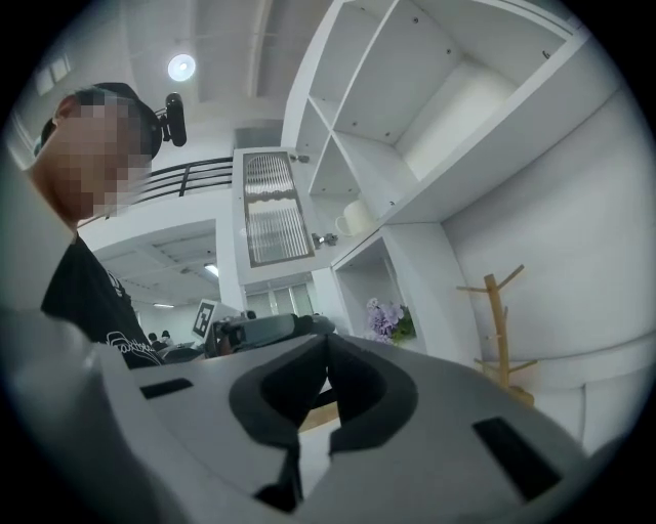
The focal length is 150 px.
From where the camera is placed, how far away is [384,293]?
539 mm

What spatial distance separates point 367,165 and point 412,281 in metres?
0.286

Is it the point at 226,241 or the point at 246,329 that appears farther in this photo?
the point at 226,241

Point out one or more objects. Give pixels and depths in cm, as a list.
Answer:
- small cup [355, 217]: 37.2 cm

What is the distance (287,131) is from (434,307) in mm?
2454

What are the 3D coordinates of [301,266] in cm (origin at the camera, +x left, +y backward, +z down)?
(8.5, -49.3, 2.1)

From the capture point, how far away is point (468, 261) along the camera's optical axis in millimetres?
310

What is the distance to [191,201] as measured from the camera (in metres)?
1.529

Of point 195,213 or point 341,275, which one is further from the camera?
point 195,213

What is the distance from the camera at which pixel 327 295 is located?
131.5 cm

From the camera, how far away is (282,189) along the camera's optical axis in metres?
0.573

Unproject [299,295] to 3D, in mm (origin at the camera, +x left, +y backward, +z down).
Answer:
(855, -4537, 1055)

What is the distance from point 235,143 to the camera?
8.261 feet

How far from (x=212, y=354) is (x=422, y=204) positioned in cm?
38.9

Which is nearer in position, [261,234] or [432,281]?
[432,281]

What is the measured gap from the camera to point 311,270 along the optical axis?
497 mm

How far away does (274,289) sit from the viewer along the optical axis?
435.9 cm

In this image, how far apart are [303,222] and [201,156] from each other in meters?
3.381
